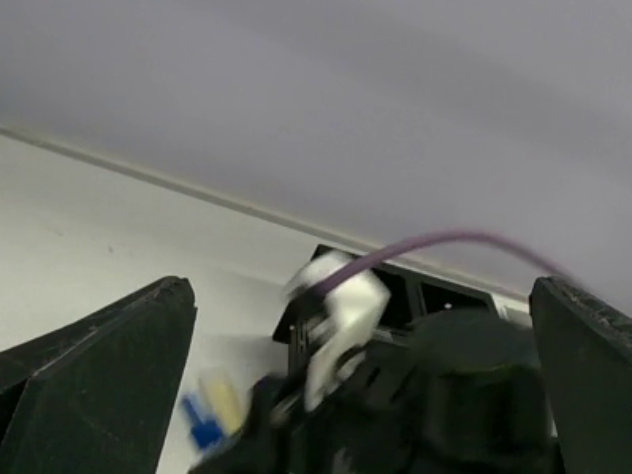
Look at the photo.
Q: Need depth of the point at (376,118) from the camera. Answer in mm.
A: 761
Q: Of the two, the point at (616,76) and the point at (360,370), which one is farther back?
A: point at (616,76)
Q: Distance of the point at (220,192) from the lens? Answer in mm.
A: 825
Q: What's the distance from my viewpoint to the point at (552,270)? Answer in mm.
A: 901
Q: From the camera, how far is the point at (270,140)? Answer in mm.
A: 781
Q: Checking: how far is the point at (154,46) from my camera right now? Answer in mm.
A: 713
